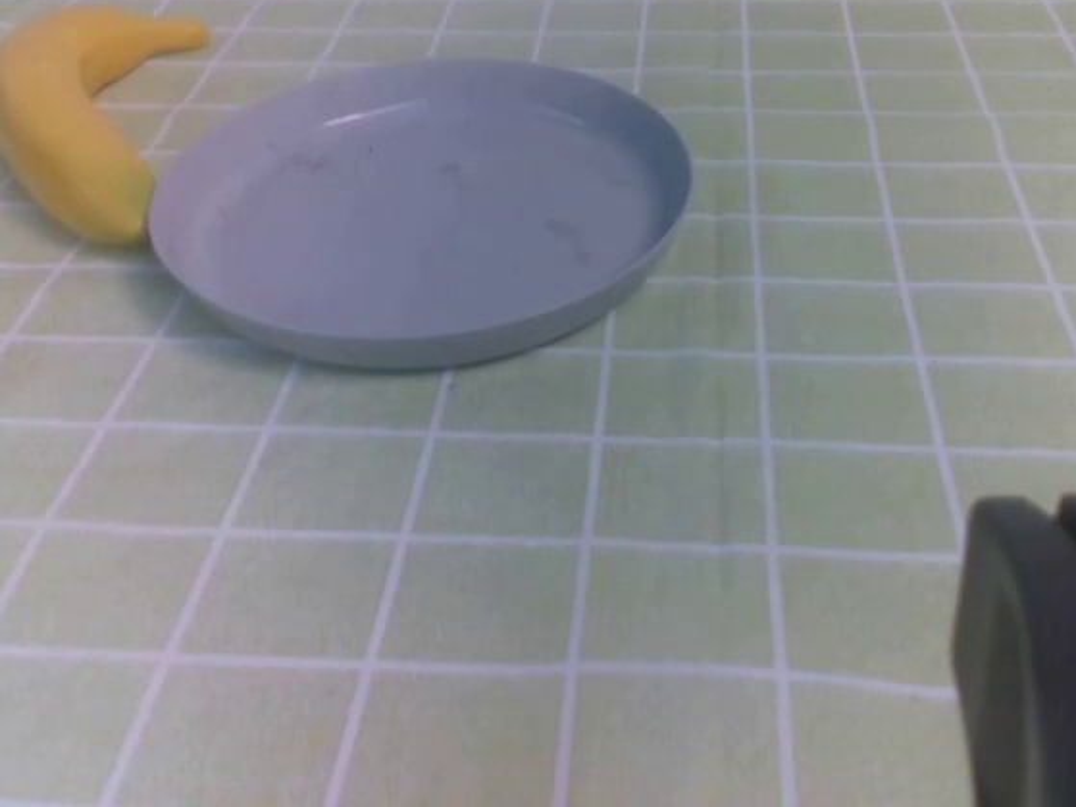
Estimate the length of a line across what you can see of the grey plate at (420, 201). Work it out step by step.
Physical size ≈ 18.5 cm
Edge pixels: (149, 214), (682, 214)
Apparent size = 682 − 149 = 533 px
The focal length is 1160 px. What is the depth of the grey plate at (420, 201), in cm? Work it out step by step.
Distance = focal length × physical size / apparent size = 1160 × 18.5 / 533 = 40.3 cm
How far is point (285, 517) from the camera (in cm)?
31.9
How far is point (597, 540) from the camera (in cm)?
31.2
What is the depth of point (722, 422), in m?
0.345
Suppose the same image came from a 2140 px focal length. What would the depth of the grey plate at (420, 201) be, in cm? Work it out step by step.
Distance = focal length × physical size / apparent size = 2140 × 18.5 / 533 = 74.3 cm
